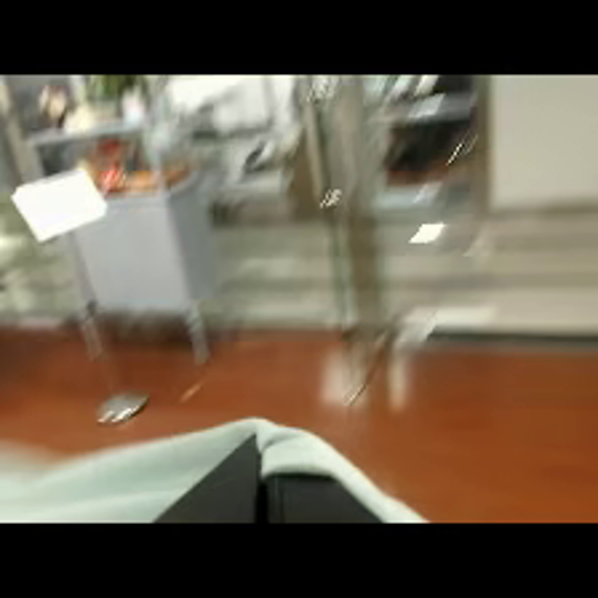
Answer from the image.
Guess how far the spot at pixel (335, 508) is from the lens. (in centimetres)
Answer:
approx. 13.8 cm
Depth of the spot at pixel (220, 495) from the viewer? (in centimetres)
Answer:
approx. 14.4 cm
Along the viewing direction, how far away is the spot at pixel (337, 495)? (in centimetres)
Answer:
approx. 14.6 cm
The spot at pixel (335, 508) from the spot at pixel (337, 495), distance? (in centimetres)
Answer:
approx. 0.8 cm
